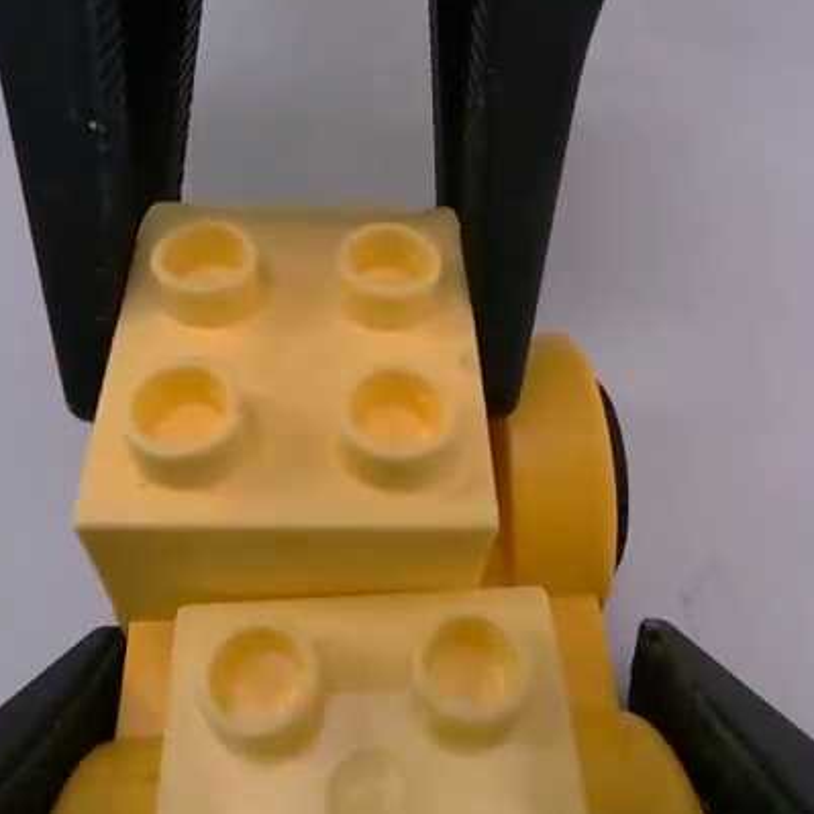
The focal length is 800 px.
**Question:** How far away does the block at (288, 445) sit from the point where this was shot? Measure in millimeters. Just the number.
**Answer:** 65

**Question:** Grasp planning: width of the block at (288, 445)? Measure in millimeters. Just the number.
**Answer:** 33

